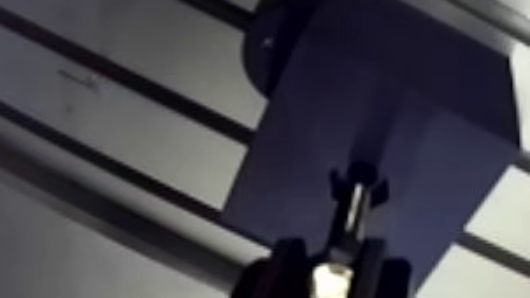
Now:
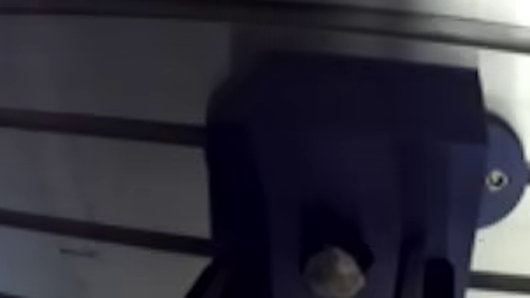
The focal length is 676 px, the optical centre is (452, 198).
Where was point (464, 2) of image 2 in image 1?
[524, 0]
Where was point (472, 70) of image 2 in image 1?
[504, 58]
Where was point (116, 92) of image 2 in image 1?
out of view
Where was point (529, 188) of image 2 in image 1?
[510, 168]
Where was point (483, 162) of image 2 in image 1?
[510, 156]
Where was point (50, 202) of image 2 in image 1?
[68, 25]
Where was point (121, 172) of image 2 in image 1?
[152, 23]
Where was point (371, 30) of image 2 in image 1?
out of view
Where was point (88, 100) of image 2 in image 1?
out of view
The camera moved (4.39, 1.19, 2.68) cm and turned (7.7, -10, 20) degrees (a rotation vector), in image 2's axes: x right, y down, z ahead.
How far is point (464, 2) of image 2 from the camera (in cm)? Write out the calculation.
Match in image 1: (524, 0)
Lens distortion: too large to triangulate
Depth by eye ~ 22.1 cm
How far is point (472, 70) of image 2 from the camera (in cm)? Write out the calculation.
Match in image 1: (504, 58)
Lens distortion: small
Without the rotation = (504, 58) rotated by (-7.7, 10, -20) degrees = (585, 117)
Shift in x = 585 - 472 = 113 px
Pixels from centre = 585 - 452 = 133 px
Depth = (focal length * move right - pixels from centre * move ahead) / shift = (676 * 4.39 - 133 * 2.68) / 113 = (2967.64 - 356.44) / 113 = 2611.2 / 113 = 23.1 cm
